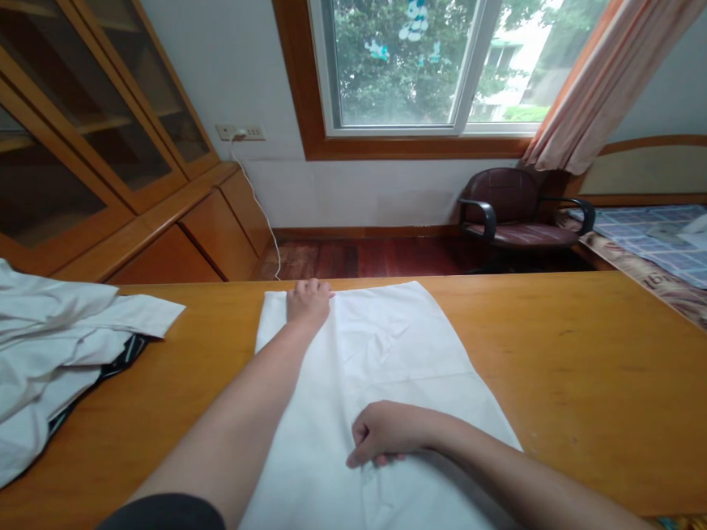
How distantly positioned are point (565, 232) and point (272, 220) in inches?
71.25

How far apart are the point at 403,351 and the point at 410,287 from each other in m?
0.196

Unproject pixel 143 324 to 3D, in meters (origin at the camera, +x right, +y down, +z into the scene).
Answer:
(-0.380, 0.146, 0.478)

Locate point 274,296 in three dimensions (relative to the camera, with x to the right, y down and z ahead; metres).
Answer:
(-0.165, 0.091, 0.546)

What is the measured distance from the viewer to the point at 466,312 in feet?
1.754

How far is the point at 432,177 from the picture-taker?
158.6 cm

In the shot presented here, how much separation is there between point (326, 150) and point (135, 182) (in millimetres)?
1094

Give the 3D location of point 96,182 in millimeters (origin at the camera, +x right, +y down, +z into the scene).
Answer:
(-757, -321, 805)

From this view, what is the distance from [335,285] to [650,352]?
622 mm

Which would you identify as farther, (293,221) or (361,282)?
(293,221)

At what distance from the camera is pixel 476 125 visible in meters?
1.380

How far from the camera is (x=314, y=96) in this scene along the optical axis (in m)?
1.262

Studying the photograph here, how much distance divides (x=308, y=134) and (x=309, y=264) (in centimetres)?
98.2

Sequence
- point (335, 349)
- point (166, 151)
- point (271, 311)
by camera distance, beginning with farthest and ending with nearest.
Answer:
point (166, 151) > point (271, 311) > point (335, 349)

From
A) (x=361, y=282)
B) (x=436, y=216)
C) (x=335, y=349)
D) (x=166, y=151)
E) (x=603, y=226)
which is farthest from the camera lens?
(x=436, y=216)

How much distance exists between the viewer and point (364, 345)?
45.3cm

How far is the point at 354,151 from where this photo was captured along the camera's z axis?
147.2cm

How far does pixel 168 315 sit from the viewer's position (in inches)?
20.67

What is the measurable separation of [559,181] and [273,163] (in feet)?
5.587

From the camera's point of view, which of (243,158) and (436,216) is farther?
(436,216)

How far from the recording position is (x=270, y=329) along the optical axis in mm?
493

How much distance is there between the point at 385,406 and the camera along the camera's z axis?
324mm

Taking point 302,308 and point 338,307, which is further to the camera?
point 338,307
